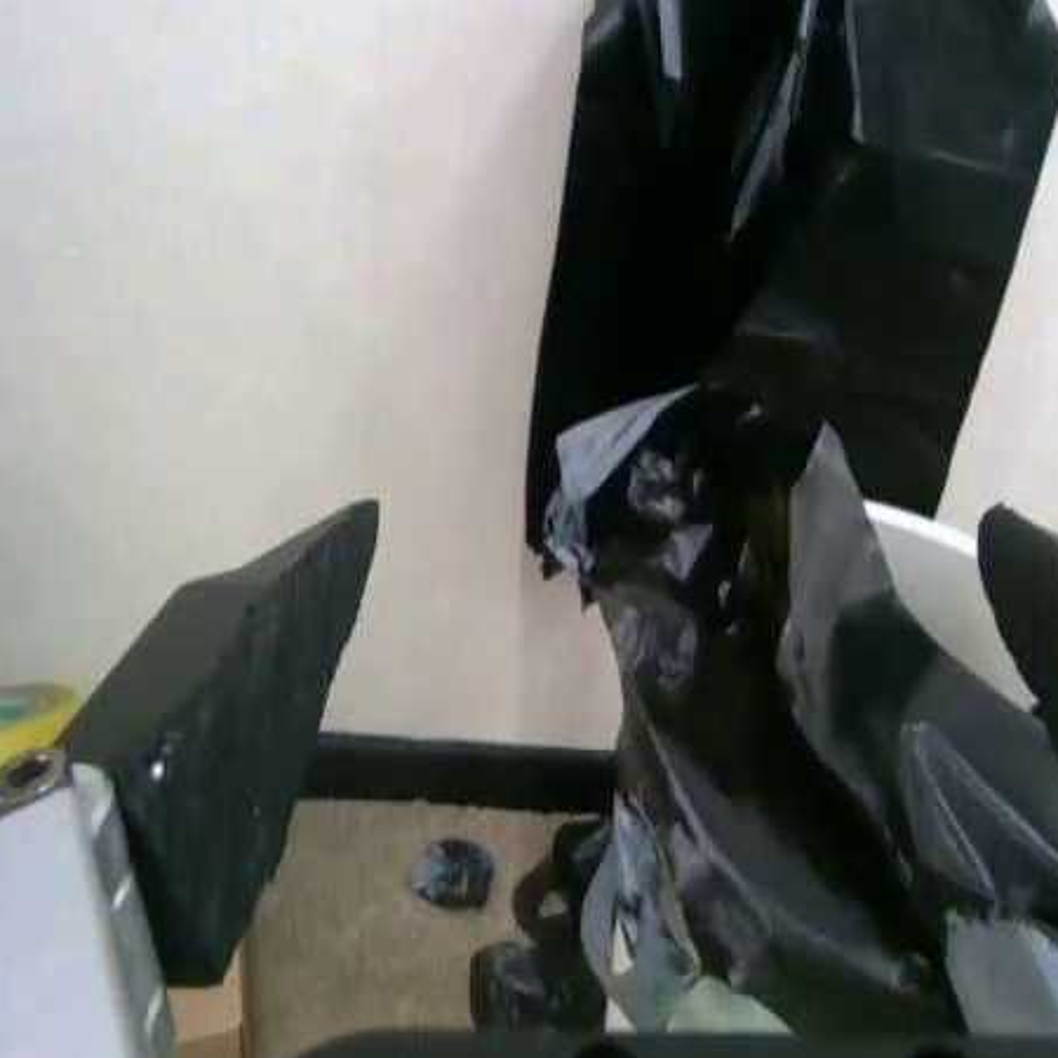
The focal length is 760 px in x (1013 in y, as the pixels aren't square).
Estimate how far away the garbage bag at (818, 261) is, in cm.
50.5
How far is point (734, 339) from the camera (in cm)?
50.9
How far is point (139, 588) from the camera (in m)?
0.547
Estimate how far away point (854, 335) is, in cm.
51.6
